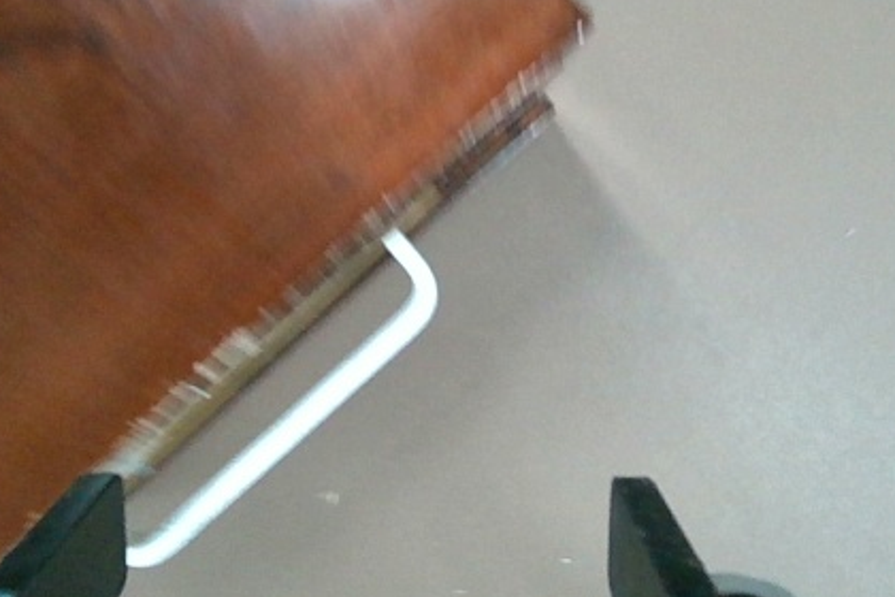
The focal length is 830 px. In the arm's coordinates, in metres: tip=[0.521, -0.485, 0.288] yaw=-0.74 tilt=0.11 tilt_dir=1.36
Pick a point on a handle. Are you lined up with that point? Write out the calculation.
Handle: pixel (148, 551)
Spot straight below the gripper: (431, 324)
Offset right in the picture ≈ -0.103 m
Offset up in the picture ≈ -0.065 m
Picture right, in the arm's axes = (cos(yaw), sin(yaw)) = (cos(-0.74), sin(-0.74)) = (0.738, -0.674)
Picture up, in the arm's axes = (-sin(yaw), cos(yaw)) = (0.674, 0.738)
Move = offset right * picture right + offset up * picture up = -0.103 * (0.738, -0.674) + (-0.065) * (0.674, 0.738) = (-0.120, 0.021) m
New position = tip + move = (0.521, -0.485) + (-0.120, 0.021) = (0.401, -0.464) m
Length of the move = sqrt((-0.120)^2 + 0.021^2) = 0.122 m
Lined up (within 0.02 m)? 0.122 >= 0.02, so no
